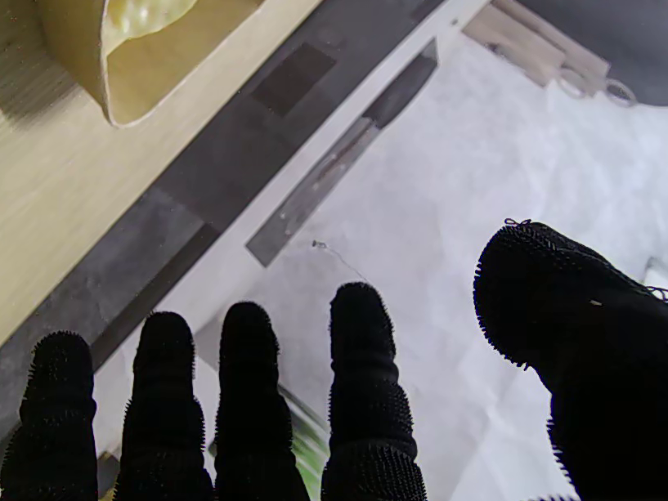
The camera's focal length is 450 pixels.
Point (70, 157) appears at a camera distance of 11.0 inches.
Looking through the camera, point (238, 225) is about 18.7 inches away.
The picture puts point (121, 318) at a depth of 16.3 inches.
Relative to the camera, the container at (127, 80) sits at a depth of 9.3 inches.
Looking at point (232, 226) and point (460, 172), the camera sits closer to point (232, 226).
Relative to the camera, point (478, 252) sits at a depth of 21.9 inches.
